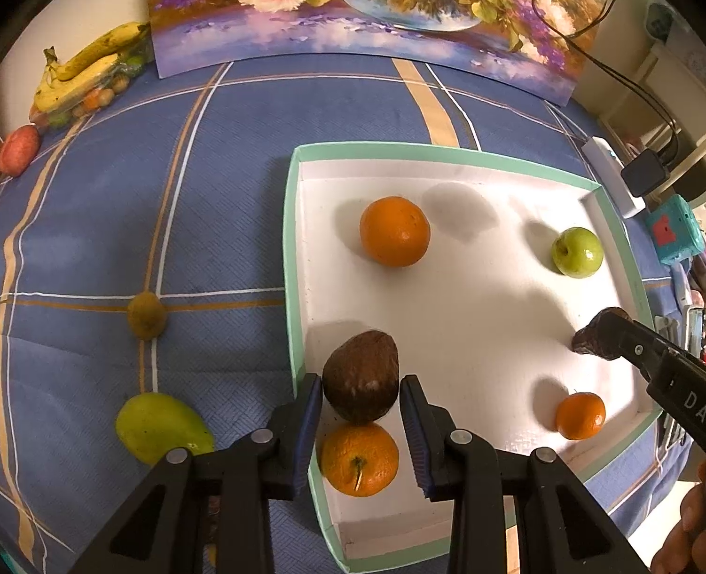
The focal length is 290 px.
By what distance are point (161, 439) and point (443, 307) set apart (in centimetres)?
16.1

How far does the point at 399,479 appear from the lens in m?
0.125

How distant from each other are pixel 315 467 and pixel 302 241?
11.8 centimetres

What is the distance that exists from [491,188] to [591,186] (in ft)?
0.417

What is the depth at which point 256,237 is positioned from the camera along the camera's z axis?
165mm

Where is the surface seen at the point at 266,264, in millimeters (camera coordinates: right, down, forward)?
(-50, -13, 160)

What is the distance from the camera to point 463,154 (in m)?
0.175

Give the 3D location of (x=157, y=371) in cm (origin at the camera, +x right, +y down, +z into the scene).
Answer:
(-11.1, 4.6, 13.1)

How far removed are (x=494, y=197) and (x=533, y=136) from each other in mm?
143

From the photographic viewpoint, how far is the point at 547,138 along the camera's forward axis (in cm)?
25.2

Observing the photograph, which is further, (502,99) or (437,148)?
(502,99)

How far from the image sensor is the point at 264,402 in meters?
0.134

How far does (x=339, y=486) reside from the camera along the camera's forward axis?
0.332ft

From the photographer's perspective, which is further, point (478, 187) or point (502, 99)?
point (502, 99)

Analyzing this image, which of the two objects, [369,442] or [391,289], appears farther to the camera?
[391,289]

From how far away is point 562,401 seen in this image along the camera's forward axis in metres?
0.148

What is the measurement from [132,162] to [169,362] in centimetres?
17.8

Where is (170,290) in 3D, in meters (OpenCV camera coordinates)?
(-0.109, 0.001, 0.148)

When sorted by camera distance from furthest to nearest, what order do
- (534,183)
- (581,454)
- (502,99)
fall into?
(502,99)
(534,183)
(581,454)

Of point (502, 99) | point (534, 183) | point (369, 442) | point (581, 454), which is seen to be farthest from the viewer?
point (502, 99)

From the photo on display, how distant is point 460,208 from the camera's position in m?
0.188

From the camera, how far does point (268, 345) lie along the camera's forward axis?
0.474 ft

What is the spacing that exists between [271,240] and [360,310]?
0.219 ft
